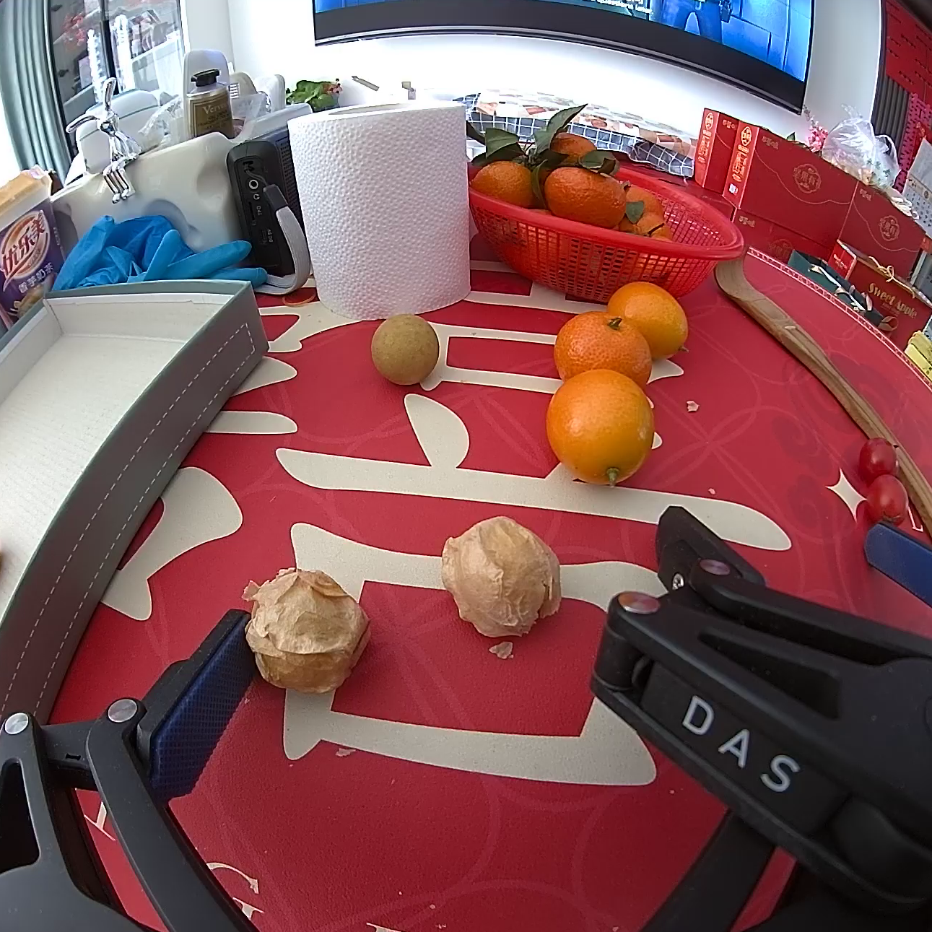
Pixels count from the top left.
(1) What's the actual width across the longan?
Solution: 0.025m
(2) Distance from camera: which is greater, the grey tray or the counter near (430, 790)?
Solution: The grey tray, by depth.
